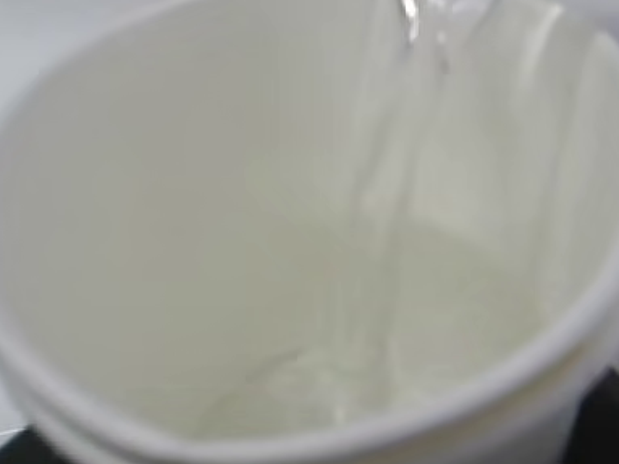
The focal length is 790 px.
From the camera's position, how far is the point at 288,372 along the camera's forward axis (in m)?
0.14

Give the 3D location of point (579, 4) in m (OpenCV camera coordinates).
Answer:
(0.104, -0.088, 0.303)

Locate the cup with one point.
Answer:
(319, 288)

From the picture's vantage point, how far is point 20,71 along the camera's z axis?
317 millimetres

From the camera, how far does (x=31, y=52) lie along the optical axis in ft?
1.08

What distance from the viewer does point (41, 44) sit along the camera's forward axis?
1.094 feet

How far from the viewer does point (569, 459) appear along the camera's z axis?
0.10 meters

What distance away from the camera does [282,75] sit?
4.51 inches

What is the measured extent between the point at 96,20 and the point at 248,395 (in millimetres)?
249

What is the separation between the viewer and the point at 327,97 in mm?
117

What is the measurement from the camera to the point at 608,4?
298 millimetres

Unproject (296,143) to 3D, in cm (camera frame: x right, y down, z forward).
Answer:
(-0.2, -1.4, 12.1)
